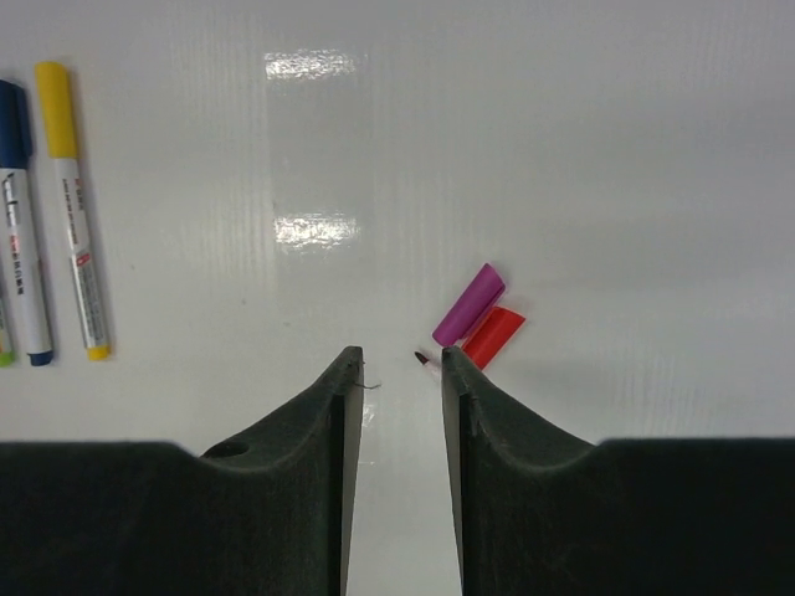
Q1. How far away from the viewer does the purple cap at <481, 294> sit, in m?
A1. 0.214 m.

Q2. What lateral offset separates the red cap at <501, 323> from the gripper's fingertips, in m?
A2. 0.043 m to the right.

Q3. What lateral offset separates the blue-capped pen from the gripper's fingertips, in m?
A3. 0.189 m to the left.

Q4. How far ahead of your fingertips is the red cap at <501, 323>, counting only the way the gripper faces, in m?
A4. 0.047 m.

Q5. left or right for the purple cap at <481, 294>
A5. Right.

Q6. What's the along-axis gap between the gripper tips and the blue-capped pen, in m?
A6. 0.077 m.

